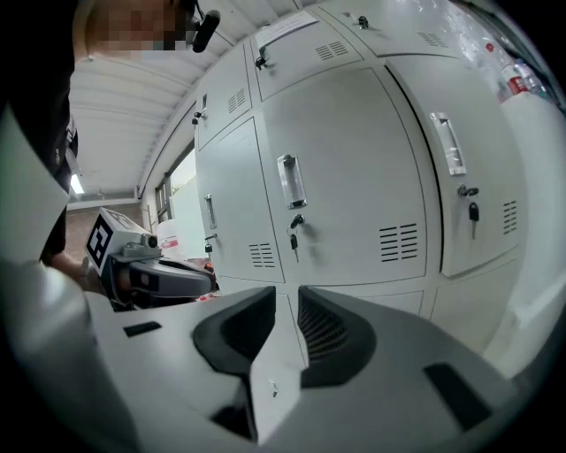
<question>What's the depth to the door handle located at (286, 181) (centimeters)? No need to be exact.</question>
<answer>around 27 cm</answer>
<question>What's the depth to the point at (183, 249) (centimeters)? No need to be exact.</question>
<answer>around 113 cm</answer>
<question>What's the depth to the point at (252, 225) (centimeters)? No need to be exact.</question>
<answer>around 32 cm</answer>
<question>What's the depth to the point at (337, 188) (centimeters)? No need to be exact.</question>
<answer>around 23 cm</answer>
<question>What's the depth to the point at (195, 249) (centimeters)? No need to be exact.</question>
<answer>around 191 cm</answer>
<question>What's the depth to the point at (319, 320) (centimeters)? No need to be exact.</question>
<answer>around 8 cm</answer>
